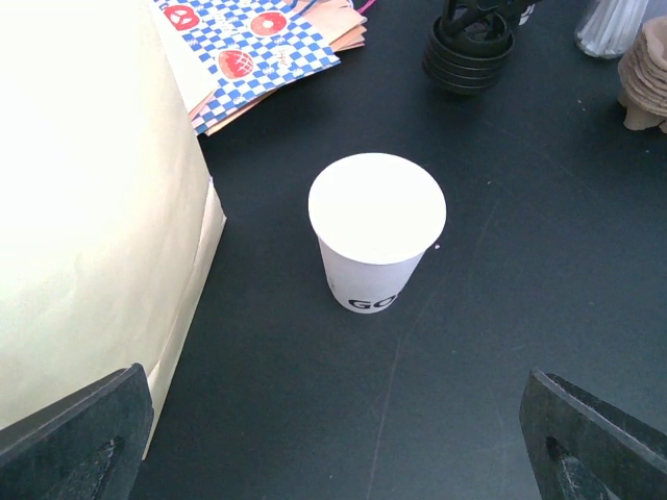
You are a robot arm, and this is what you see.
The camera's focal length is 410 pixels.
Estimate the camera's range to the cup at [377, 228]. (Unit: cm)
25 cm
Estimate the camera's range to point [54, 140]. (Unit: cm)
16 cm
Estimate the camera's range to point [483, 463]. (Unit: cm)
28 cm
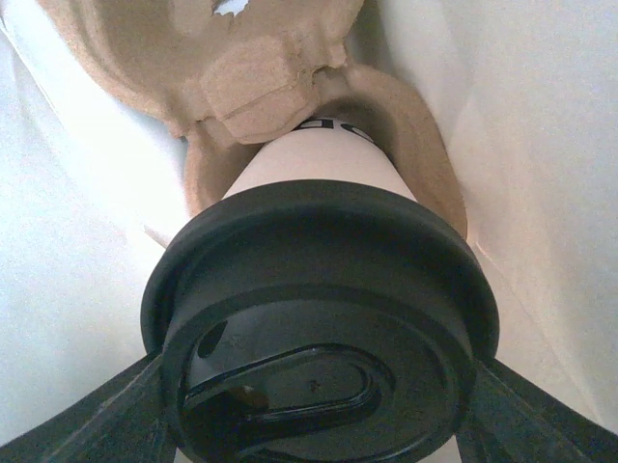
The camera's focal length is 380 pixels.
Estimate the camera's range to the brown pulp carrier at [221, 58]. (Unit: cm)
17 cm
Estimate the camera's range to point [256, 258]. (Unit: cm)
7 cm
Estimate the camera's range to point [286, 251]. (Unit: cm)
7 cm
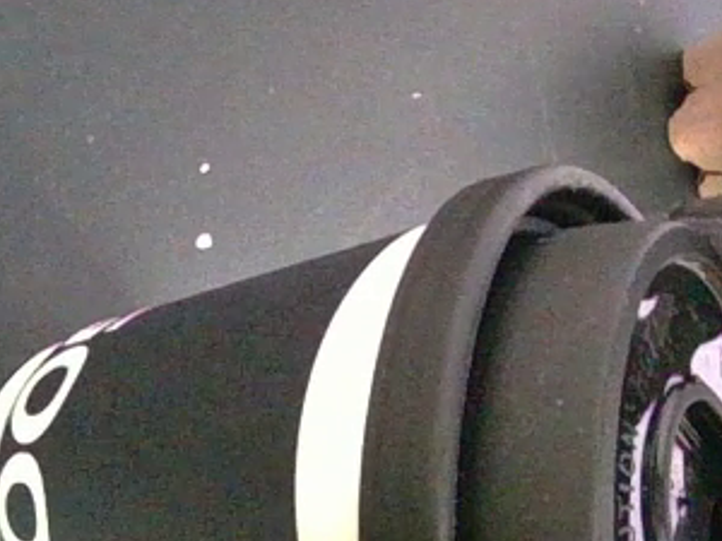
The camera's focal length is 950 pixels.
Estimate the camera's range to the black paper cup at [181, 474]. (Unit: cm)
12 cm
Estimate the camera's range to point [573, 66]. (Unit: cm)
37 cm
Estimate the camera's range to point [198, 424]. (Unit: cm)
12 cm
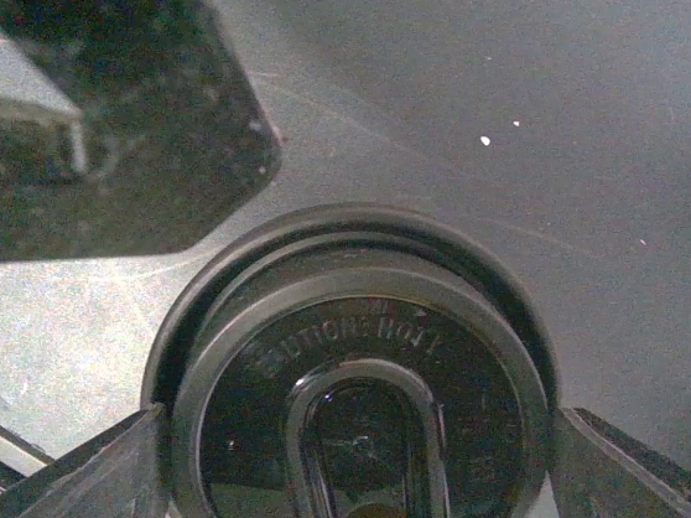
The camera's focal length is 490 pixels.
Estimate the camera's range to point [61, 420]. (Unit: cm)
20 cm
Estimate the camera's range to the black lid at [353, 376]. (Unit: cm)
9 cm
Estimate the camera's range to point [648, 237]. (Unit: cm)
24 cm
